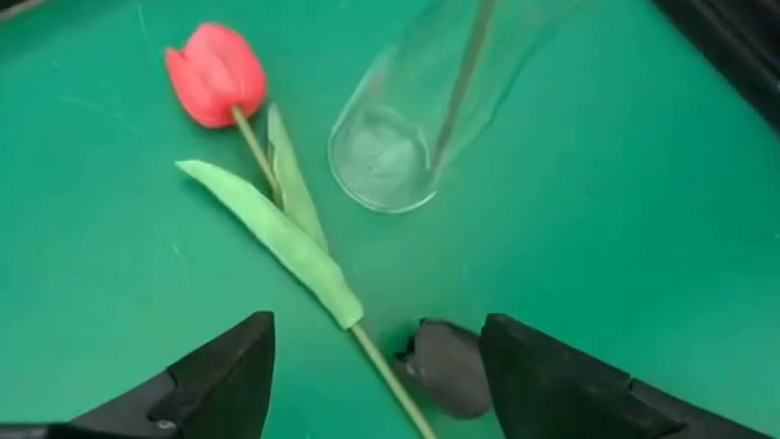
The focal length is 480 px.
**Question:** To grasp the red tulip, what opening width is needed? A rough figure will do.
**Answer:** 4 cm.

